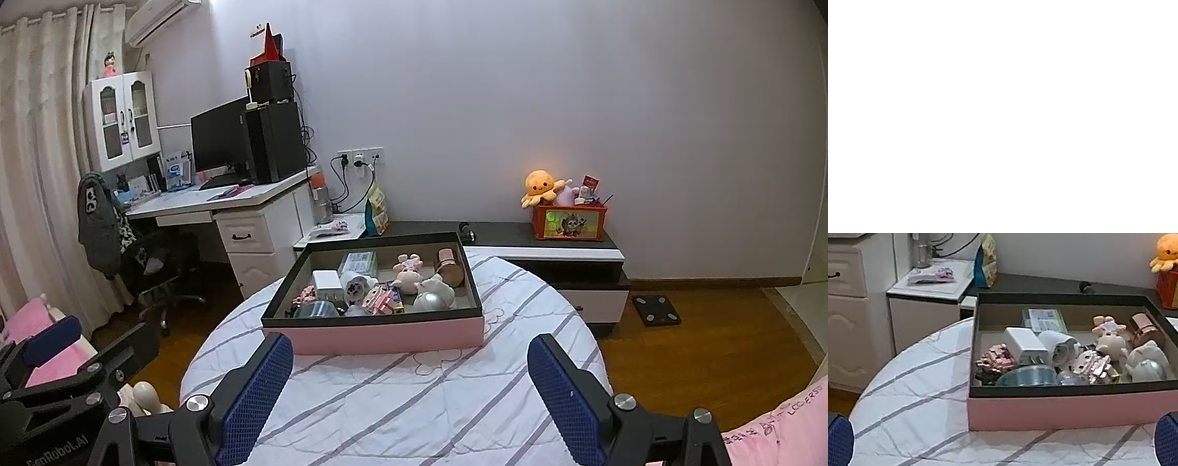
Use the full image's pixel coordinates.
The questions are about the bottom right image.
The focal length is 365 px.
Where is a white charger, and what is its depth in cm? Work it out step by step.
Position in the image: (1020, 345)
Endpoints: (1006, 345), (1045, 347)
Span in the image = √((1045 - 1006)² + (347 - 345)²) = 39 px
Actual span ≈ 4.9 cm
Distance from the camera = focal length · actual span / span in the image = 365 · 4.9 / 39 = 45.9 cm
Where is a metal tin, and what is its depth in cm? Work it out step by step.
Position in the image: (1024, 376)
Endpoints: (1000, 377), (1056, 375)
Span in the image = √((1056 - 1000)² + (377 - 375)²) = 56 px
Actual span ≈ 6.2 cm
Distance from the camera = focal length · actual span / span in the image = 365 · 6.2 / 56 = 40.4 cm
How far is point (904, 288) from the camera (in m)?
1.406
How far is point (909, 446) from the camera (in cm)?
34.5
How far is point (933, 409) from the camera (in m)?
0.402
